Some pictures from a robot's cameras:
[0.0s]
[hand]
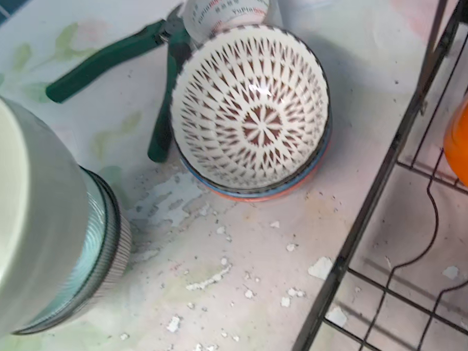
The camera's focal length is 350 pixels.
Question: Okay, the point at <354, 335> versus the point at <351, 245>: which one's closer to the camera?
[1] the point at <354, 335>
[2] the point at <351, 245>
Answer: [2] the point at <351, 245>

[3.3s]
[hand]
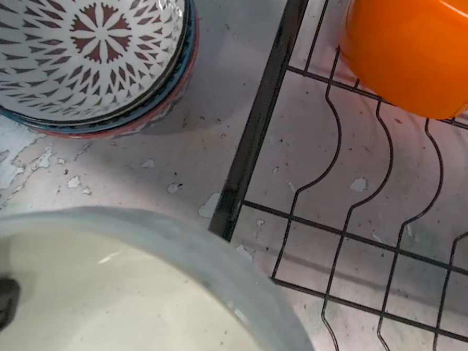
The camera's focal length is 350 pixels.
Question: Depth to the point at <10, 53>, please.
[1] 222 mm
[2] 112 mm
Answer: [1] 222 mm

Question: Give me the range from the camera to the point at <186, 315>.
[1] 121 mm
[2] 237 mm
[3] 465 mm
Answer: [1] 121 mm

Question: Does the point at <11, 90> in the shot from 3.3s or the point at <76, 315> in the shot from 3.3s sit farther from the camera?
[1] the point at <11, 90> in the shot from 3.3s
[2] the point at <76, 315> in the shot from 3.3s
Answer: [1] the point at <11, 90> in the shot from 3.3s

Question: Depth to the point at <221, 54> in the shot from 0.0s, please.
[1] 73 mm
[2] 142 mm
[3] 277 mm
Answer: [3] 277 mm

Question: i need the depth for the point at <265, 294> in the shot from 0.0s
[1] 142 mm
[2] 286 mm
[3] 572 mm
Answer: [2] 286 mm

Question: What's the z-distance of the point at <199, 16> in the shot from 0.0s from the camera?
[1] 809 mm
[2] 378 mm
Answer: [2] 378 mm

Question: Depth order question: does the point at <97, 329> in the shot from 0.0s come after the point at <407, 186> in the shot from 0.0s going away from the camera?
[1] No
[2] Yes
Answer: [2] Yes

